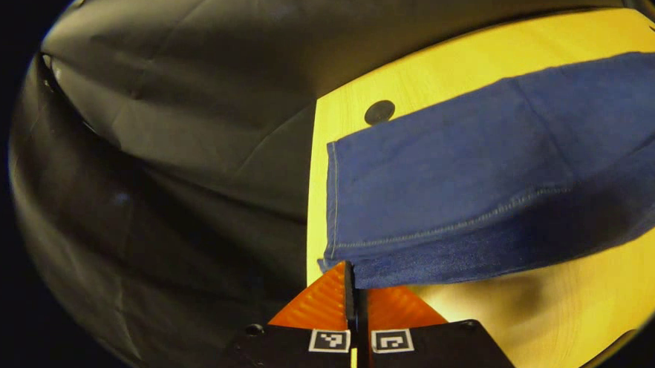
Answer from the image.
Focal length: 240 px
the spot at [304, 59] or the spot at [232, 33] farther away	spot at [304, 59]
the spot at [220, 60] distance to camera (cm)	39.2
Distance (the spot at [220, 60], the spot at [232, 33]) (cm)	7.6
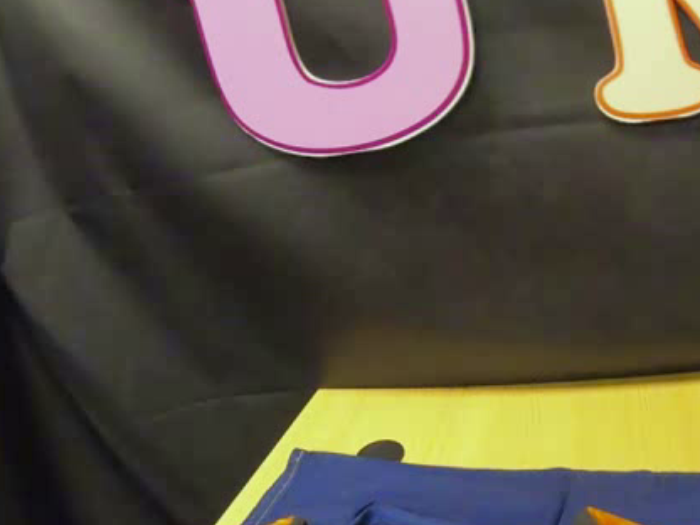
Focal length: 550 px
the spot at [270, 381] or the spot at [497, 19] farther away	spot at [270, 381]
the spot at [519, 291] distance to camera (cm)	54.6
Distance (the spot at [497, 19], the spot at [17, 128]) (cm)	61.9
